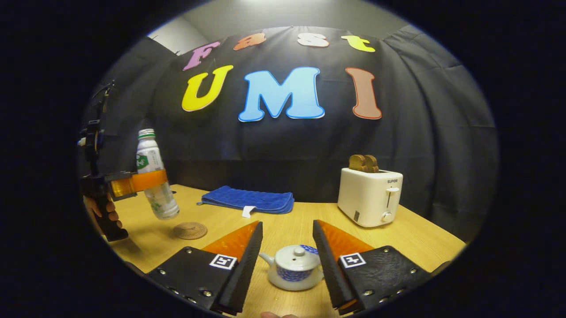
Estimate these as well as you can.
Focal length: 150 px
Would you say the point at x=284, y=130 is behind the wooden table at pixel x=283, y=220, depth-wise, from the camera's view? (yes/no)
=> yes
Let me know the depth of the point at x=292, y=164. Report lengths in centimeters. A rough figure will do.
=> 56 centimetres
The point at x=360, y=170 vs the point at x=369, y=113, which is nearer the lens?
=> the point at x=360, y=170
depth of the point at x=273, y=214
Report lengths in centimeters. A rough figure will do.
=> 42 centimetres
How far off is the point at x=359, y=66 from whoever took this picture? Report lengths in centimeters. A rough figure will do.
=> 48 centimetres
